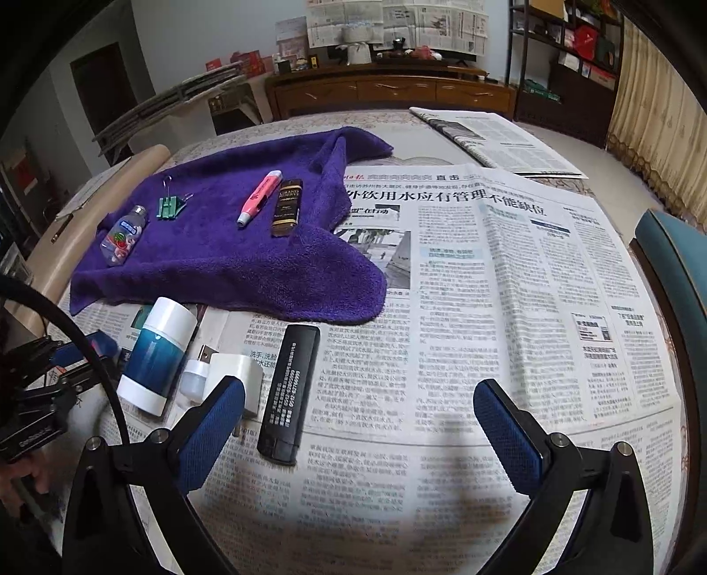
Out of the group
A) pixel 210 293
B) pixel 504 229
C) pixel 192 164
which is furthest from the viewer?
pixel 192 164

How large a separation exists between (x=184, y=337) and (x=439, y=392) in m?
0.157

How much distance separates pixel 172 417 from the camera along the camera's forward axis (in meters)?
0.136

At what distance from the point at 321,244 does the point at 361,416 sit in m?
0.099

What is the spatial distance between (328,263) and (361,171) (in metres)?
0.165

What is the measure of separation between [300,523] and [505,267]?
20.6 centimetres

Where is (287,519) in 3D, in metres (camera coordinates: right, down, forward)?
(-0.036, 0.111, 0.103)

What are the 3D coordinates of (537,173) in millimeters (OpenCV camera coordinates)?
(222, -160, 255)

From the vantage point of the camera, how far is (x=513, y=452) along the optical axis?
0.071 m

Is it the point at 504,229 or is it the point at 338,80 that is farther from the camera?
the point at 338,80

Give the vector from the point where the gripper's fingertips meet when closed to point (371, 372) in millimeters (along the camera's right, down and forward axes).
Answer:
(6, 2, 19)

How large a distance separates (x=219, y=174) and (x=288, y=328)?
276 millimetres

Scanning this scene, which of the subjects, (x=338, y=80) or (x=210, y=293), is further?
(x=338, y=80)

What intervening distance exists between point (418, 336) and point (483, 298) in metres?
0.053

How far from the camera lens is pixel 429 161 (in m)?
0.281

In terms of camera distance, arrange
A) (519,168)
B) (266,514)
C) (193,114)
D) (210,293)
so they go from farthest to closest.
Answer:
(193,114)
(519,168)
(210,293)
(266,514)

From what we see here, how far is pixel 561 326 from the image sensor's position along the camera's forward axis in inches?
5.74

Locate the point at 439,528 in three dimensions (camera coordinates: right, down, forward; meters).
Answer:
(0.040, 0.110, 0.095)

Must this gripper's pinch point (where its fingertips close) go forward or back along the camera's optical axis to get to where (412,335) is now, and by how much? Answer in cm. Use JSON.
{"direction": "forward", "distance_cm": 2.9}

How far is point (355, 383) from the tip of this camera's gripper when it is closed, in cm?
1.8

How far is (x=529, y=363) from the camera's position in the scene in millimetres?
135

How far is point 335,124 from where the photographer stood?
383 millimetres

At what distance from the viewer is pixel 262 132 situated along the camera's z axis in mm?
410

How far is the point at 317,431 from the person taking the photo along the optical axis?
0.131 meters

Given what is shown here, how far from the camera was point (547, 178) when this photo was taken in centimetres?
25.6

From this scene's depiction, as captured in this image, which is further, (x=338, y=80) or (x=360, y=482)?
(x=338, y=80)

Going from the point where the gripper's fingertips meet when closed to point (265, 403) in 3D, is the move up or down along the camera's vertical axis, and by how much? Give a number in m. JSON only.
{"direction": "down", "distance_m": 0.021}
